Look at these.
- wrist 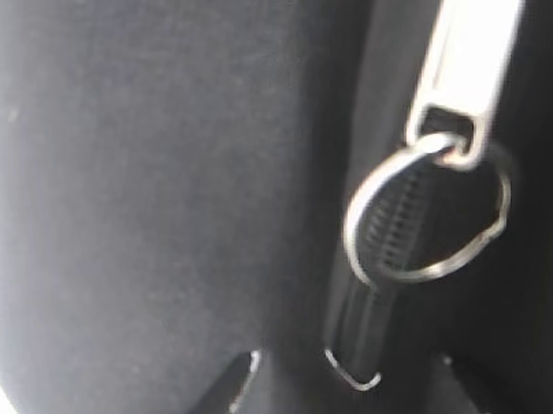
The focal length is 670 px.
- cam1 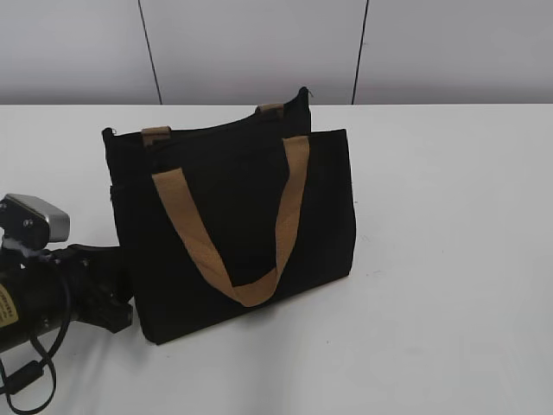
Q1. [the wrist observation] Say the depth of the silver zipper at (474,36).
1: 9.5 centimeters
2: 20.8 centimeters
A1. 1

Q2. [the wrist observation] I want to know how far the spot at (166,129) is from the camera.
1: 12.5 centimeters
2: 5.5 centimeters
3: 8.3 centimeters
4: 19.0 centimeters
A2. 1

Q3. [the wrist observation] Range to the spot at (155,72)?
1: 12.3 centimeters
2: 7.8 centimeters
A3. 1

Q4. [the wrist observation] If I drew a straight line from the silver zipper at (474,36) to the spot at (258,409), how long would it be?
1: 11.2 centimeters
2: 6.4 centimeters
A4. 2

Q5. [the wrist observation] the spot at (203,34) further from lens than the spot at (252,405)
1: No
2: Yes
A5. 2

